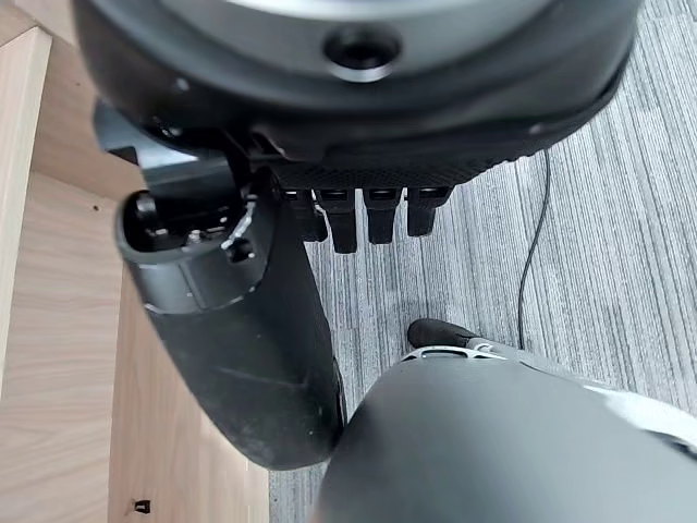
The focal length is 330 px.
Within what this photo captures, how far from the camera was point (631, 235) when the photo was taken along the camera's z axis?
517mm

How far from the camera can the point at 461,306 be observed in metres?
0.581

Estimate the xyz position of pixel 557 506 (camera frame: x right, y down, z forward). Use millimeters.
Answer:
(43, 47, 66)

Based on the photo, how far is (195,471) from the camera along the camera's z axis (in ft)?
1.987

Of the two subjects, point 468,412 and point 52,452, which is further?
point 52,452

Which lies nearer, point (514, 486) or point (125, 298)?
point (514, 486)

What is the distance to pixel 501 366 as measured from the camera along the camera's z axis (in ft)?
0.394

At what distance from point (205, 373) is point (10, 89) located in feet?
1.552

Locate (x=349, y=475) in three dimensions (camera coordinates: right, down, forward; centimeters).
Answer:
(0.0, 4.8, 7.8)

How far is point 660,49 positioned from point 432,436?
802 mm

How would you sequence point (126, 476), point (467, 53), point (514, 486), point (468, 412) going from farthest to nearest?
point (126, 476) → point (468, 412) → point (514, 486) → point (467, 53)

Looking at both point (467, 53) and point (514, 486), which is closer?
point (467, 53)

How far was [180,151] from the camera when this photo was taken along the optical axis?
5.0 centimetres

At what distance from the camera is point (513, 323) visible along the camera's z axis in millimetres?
550

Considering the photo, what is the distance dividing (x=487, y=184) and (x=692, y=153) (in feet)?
0.985

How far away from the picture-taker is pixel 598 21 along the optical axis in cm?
4.2

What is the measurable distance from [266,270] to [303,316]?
1.5 centimetres

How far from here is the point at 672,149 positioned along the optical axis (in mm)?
515

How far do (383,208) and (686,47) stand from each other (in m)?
0.775

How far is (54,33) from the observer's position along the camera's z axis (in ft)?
1.151

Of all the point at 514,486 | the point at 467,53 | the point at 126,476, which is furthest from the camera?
the point at 126,476

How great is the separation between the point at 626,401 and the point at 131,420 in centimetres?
80.8

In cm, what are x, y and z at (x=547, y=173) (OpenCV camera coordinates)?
(34.6, -17.2, 57.1)
